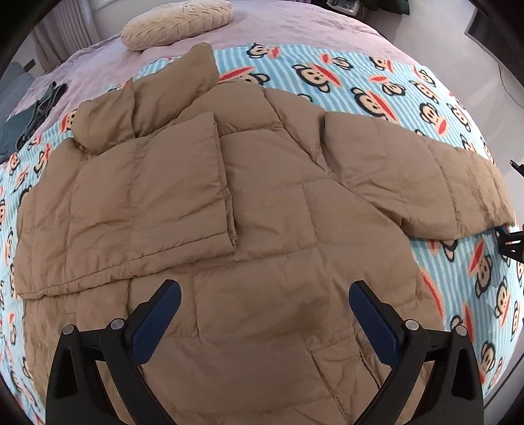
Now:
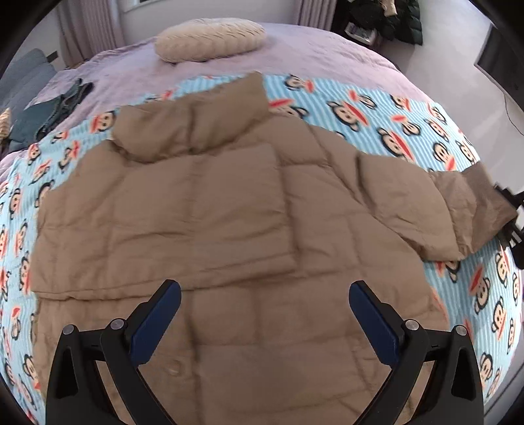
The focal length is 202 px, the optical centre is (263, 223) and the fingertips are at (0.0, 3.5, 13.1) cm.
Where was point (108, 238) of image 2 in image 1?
[67, 233]
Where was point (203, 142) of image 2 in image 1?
[147, 123]
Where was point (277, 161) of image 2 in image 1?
[216, 130]
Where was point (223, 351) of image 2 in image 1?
[163, 343]
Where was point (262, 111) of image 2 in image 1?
[206, 81]
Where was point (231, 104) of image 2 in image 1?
[172, 79]
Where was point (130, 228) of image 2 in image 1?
[82, 220]
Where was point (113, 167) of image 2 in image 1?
[72, 163]
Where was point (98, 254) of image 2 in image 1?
[60, 250]
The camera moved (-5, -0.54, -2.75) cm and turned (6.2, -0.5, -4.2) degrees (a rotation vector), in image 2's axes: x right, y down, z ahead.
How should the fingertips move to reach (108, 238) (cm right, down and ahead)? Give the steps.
In image 1: (67, 233)
Lens distortion: too large to triangulate
Depth by eye ≈ 16.9 cm
Right of the camera ≈ -16.5 cm
Down from the camera ≈ 1.6 cm
Offset = (right, down, depth) - fingertips = (-16.5, 1.6, 16.9) - (0.0, 3.5, 13.1) = (-16.5, -1.9, 3.8) cm
Between the fingers? no
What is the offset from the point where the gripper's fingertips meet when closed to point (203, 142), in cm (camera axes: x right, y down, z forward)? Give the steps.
In image 1: (147, 123)
Lens distortion: too large to triangulate
Depth by eye ≈ 22.0 cm
Right of the camera ≈ -7.2 cm
Down from the camera ≈ -9.6 cm
Offset = (right, down, depth) - fingertips = (-7.2, -9.6, 22.0) - (0.0, 3.5, 13.1) = (-7.2, -13.1, 8.9) cm
Between the fingers? no
